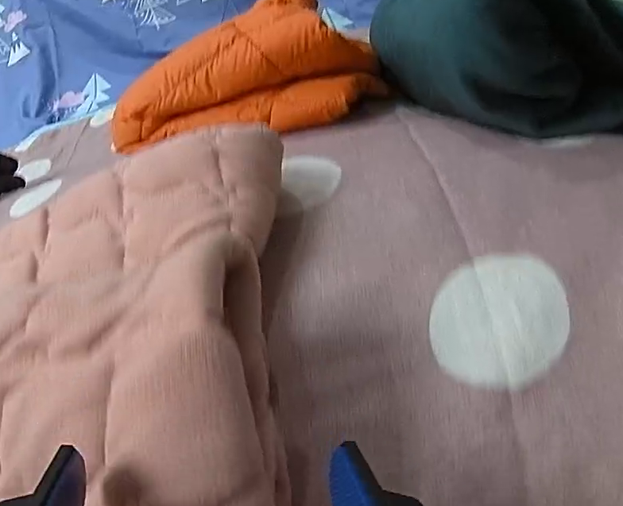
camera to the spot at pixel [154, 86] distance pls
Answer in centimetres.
42.6
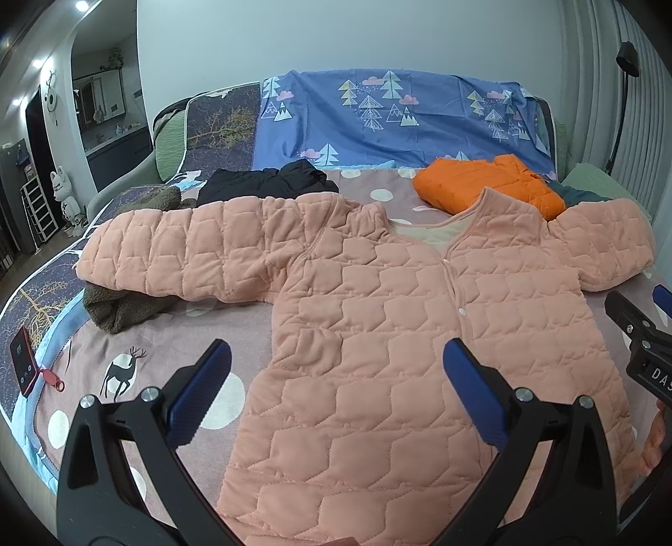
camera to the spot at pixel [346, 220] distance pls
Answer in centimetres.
40.2
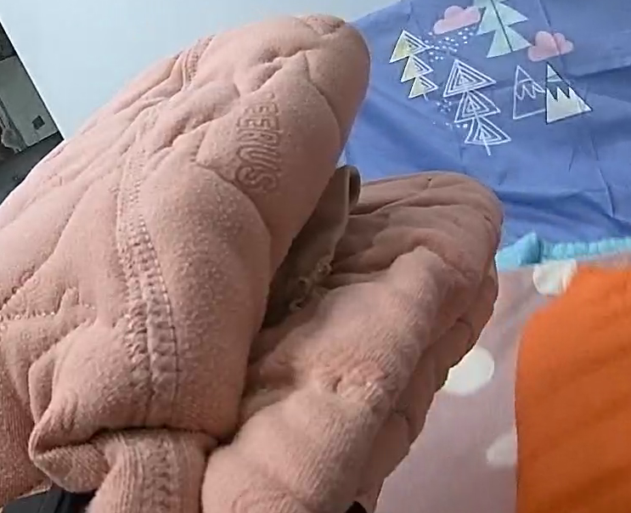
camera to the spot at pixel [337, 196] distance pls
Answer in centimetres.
12.1
